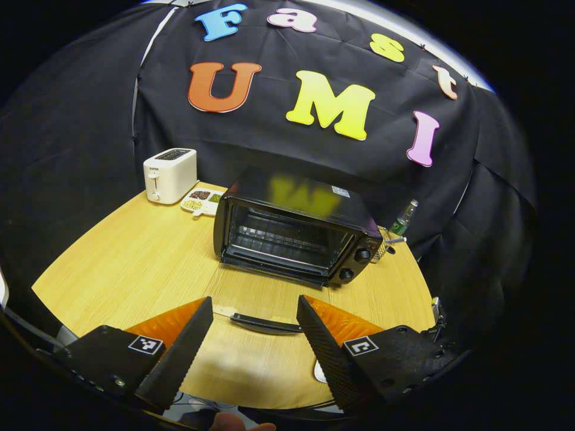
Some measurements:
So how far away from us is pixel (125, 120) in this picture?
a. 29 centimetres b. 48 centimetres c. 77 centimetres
b. 48 centimetres

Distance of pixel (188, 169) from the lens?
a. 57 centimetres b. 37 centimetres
a. 57 centimetres

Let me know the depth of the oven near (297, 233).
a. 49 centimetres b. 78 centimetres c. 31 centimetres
a. 49 centimetres

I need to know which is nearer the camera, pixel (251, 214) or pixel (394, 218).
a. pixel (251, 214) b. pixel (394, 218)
a. pixel (251, 214)

